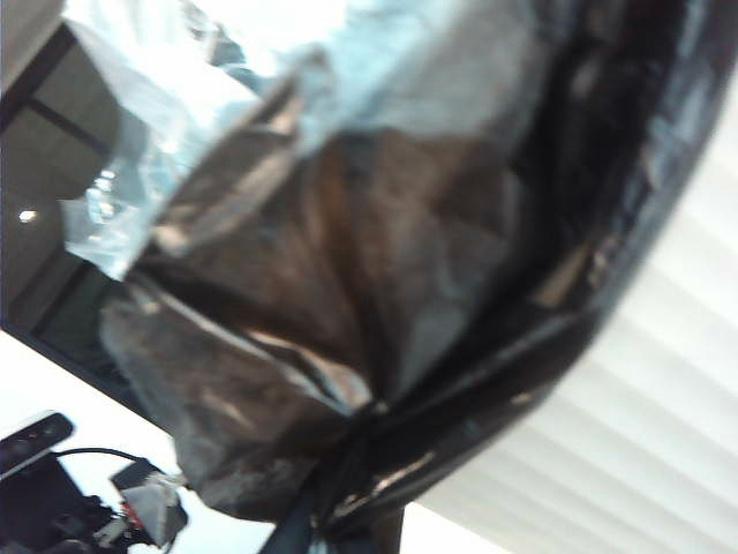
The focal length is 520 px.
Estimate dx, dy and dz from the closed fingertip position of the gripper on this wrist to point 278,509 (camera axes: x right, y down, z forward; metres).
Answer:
(-0.011, 0.011, 0.013)

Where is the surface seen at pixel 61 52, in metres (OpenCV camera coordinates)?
(-1.597, -1.132, 2.672)

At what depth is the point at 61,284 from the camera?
2823mm

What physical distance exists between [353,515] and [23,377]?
42.25 inches

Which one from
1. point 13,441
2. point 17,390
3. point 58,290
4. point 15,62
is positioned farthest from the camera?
point 58,290

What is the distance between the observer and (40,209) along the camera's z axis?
2758 mm

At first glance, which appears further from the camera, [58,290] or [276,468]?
[58,290]

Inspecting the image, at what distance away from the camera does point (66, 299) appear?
2.832 m

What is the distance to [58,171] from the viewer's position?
2.777 meters

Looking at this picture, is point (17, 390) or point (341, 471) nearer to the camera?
point (341, 471)

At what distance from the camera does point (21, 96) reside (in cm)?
256.9

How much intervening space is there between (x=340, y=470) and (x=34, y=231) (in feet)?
10.539

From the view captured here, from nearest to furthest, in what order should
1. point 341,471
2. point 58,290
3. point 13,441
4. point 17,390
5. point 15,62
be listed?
point 341,471, point 13,441, point 17,390, point 15,62, point 58,290

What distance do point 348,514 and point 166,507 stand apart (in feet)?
1.100

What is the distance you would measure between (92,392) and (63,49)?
2.453m

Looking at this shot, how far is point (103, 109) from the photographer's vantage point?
2829mm

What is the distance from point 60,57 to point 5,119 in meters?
0.427

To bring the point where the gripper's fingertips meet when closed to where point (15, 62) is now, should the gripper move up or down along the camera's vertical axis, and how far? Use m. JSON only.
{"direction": "up", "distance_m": 1.001}

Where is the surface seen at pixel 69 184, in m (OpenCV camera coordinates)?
(-1.627, -0.485, 2.805)

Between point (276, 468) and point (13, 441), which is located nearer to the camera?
point (276, 468)

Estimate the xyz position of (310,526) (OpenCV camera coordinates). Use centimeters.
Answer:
(-1.0, 3.8, 8.1)

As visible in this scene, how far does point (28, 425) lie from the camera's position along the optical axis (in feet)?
1.175

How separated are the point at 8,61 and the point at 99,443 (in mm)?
2203

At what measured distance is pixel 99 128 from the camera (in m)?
2.827

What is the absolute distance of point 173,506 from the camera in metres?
0.373

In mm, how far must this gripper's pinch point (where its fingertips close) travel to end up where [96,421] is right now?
1006
